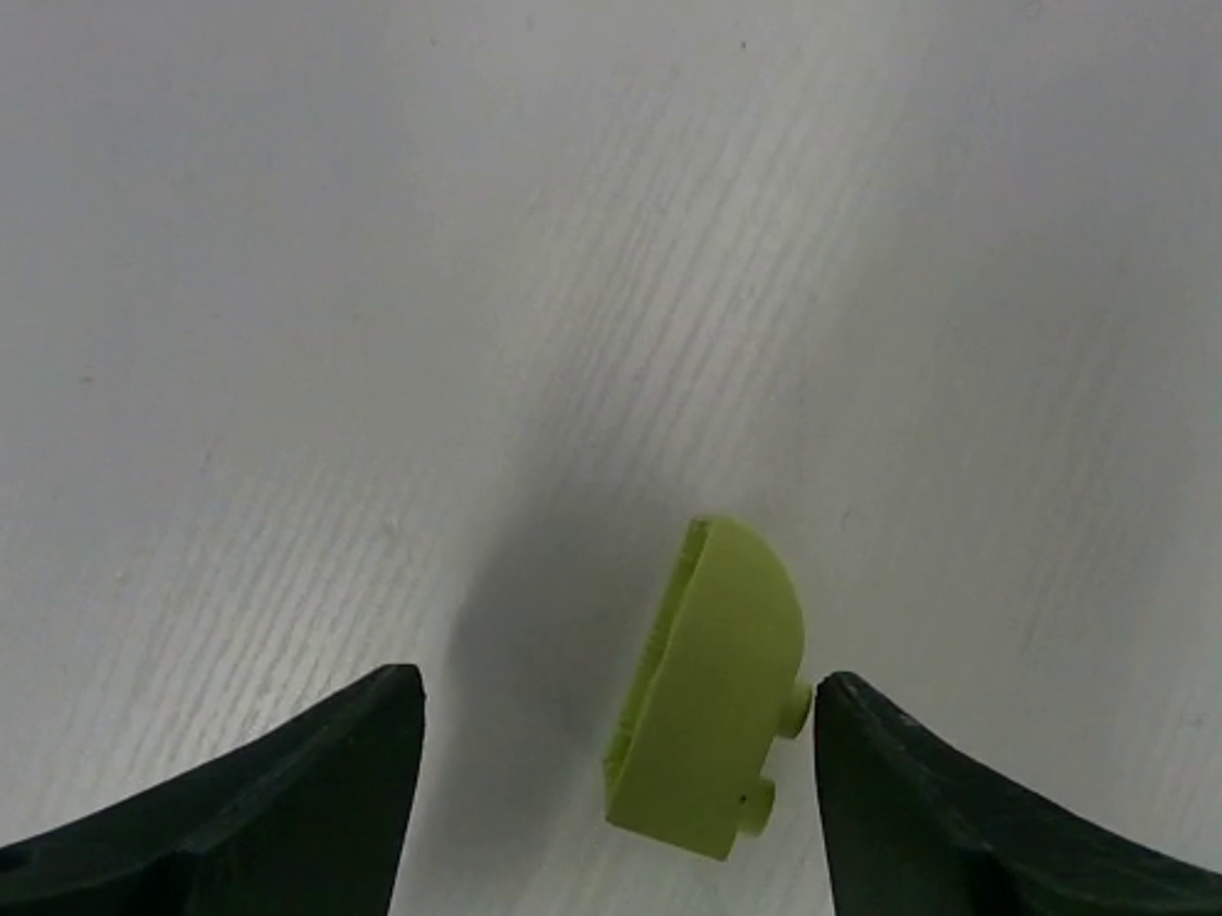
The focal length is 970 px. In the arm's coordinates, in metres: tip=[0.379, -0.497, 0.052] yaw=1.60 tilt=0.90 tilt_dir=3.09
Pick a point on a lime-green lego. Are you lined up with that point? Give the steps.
Lime-green lego: pixel (712, 690)
Spot straight below the gripper: (606, 681)
Offset right in the picture ≈ 0.014 m
Offset up in the picture ≈ 0.002 m
Picture right, in the arm's axes = (cos(yaw), sin(yaw)) = (cos(1.60), sin(1.60)) = (-0.029, 1.000)
Picture up, in the arm's axes = (-sin(yaw), cos(yaw)) = (-1.000, -0.029)
Move = offset right · picture right + offset up · picture up = 0.014 · (-0.029, 1.000) + 0.002 · (-1.000, -0.029) = (-0.002, 0.014) m
Goal = tip + move = (0.379, -0.497) + (-0.002, 0.014) = (0.377, -0.483) m
Distance to move = √((-0.002)² + 0.014²) = 0.014 m
Lined up (within 0.02 m)? 0.014 < 0.02, so yes
